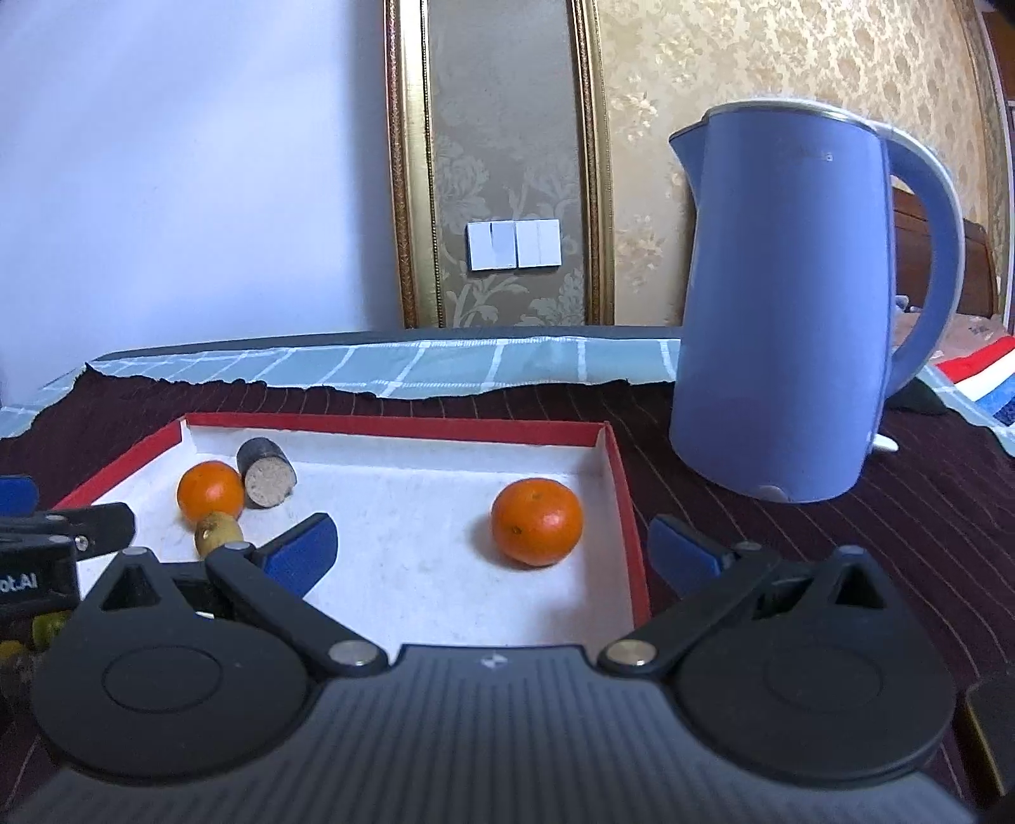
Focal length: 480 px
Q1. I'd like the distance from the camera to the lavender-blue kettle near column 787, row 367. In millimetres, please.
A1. 222 millimetres

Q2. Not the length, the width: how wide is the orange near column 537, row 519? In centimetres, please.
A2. 4.2 centimetres

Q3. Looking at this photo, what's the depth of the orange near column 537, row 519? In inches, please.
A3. 7.9 inches

